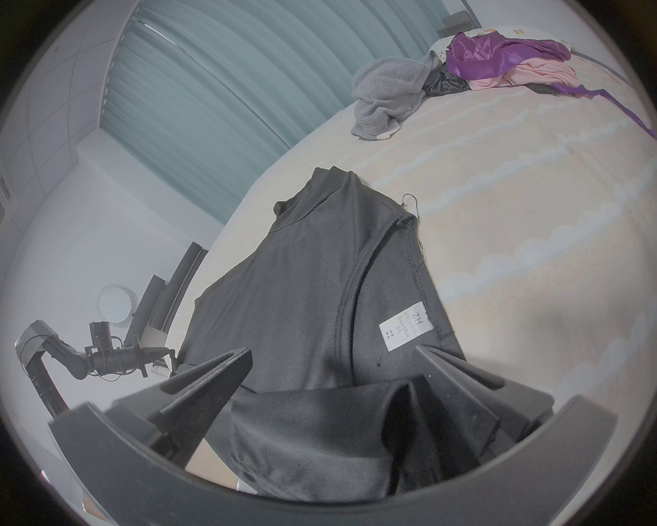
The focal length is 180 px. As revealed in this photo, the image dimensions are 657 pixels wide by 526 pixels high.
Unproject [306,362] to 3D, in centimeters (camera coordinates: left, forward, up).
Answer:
(1.7, 13.0, -7.9)

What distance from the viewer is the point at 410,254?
0.125 metres

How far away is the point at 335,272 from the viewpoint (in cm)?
16.4

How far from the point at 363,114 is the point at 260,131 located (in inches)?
59.66

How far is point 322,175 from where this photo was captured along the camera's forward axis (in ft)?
1.010

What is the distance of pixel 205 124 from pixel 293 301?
6.676ft

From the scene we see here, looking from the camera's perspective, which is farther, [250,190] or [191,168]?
[191,168]

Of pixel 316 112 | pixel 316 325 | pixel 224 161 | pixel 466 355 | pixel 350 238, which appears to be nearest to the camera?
pixel 466 355

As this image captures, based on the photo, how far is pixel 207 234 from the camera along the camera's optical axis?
2.228 meters

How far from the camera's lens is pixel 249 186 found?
5.819ft

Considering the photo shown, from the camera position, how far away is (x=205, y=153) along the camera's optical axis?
4.792ft

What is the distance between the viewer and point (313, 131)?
966 mm

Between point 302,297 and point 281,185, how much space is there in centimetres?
48.1

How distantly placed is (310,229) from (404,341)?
0.179 metres

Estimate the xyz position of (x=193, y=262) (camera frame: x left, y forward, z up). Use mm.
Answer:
(1716, 1921, 3)

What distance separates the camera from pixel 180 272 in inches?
69.62

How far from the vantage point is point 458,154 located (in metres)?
0.142

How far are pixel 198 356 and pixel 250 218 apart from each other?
1.482 ft

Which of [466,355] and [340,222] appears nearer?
[466,355]

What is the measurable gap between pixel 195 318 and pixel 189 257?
205.9cm

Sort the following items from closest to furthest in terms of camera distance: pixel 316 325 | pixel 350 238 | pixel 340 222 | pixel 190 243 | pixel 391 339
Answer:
pixel 391 339
pixel 316 325
pixel 350 238
pixel 340 222
pixel 190 243

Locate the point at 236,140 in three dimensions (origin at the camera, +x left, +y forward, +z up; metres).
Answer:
(0.864, 1.345, 1.157)
